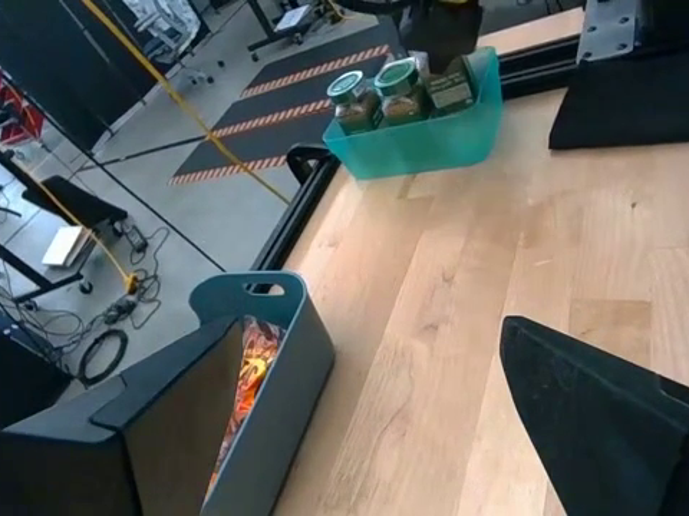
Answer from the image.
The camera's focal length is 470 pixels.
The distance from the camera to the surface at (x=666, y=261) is 0.33 metres.
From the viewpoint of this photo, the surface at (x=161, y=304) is 2.28 metres away.
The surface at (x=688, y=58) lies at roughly 0.44 metres from the camera.
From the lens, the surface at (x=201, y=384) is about 0.08 metres away.
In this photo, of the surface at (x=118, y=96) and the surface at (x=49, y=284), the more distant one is the surface at (x=118, y=96).
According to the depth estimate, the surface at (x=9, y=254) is 2.64 metres from the camera.
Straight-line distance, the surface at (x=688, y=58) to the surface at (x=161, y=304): 2.26 metres.
